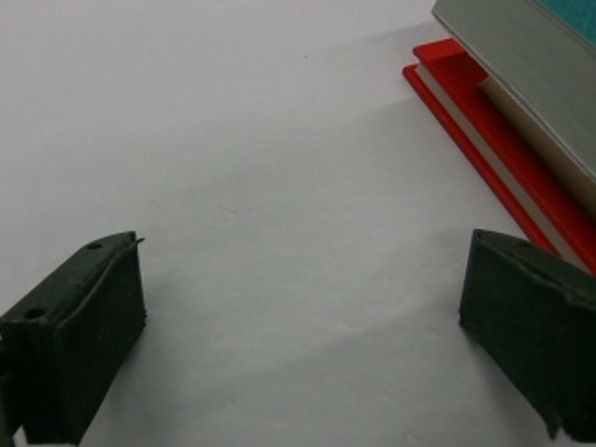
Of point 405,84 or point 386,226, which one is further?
point 405,84

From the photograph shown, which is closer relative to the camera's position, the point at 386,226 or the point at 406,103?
the point at 386,226

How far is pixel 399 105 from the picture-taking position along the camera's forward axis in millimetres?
138

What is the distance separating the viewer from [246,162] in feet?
0.404

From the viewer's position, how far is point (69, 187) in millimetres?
115

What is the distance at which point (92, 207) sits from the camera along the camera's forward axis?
11.2 cm

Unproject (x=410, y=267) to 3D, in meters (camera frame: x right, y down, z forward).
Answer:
(0.030, 0.012, 0.110)

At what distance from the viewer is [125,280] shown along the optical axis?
0.254 feet

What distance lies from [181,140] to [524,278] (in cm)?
10.0

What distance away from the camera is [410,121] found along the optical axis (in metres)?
0.135

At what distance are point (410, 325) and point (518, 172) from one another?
0.170ft

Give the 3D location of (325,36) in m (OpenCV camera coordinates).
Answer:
(0.010, -0.071, 0.155)

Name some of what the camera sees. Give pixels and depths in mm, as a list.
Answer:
- red book [479,121]: 122 mm

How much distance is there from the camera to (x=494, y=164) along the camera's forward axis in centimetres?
12.1

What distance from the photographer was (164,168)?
0.396 feet

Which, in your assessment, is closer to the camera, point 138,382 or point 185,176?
point 138,382

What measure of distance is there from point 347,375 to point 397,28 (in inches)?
5.15
